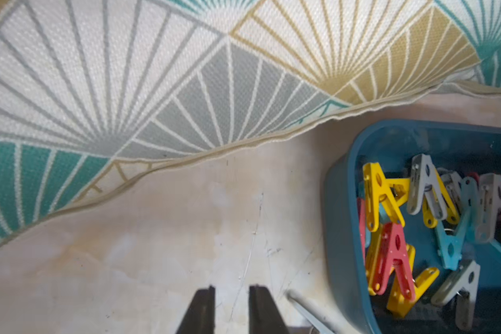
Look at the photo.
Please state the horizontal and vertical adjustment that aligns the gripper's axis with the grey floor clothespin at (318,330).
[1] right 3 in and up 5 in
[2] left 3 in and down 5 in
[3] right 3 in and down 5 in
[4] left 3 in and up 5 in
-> [3]
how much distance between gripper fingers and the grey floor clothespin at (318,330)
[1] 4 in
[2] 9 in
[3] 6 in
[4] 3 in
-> [3]
